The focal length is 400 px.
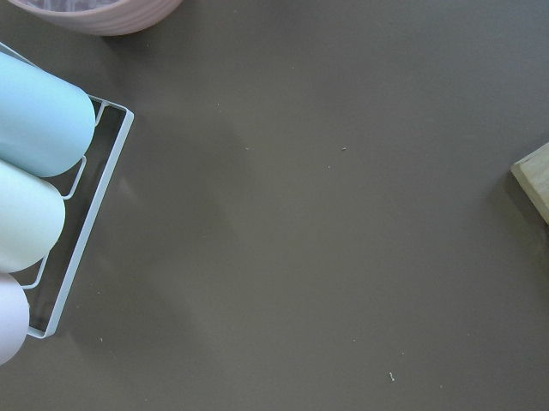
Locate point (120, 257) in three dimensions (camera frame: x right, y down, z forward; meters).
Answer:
(-0.145, 0.047, 0.375)

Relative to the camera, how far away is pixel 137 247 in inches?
14.78

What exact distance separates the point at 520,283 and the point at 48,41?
1.658ft

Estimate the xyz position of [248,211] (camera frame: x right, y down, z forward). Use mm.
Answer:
(-25, 3, 371)

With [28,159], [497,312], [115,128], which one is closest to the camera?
[28,159]

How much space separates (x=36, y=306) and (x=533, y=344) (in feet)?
1.475

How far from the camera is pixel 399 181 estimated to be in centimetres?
36.5

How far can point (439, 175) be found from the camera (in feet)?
1.190

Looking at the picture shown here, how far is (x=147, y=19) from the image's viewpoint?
0.334m

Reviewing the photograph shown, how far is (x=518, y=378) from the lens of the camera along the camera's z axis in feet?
1.120

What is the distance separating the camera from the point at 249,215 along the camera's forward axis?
1.217 ft

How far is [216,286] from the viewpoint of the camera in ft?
1.203

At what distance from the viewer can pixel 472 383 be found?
13.52 inches

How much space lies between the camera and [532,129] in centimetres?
36.1

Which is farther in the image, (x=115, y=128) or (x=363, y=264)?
(x=115, y=128)

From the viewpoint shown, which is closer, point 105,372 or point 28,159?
point 28,159

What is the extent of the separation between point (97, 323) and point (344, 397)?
0.235m

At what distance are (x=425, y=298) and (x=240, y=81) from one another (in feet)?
0.865

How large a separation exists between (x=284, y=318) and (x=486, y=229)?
7.78 inches

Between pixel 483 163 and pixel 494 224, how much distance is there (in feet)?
0.183

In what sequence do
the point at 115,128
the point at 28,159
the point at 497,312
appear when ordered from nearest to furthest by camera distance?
the point at 28,159, the point at 497,312, the point at 115,128

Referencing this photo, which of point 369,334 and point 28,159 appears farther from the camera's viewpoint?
point 369,334

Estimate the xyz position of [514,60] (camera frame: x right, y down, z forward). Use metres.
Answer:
(0.222, -0.137, 0.368)
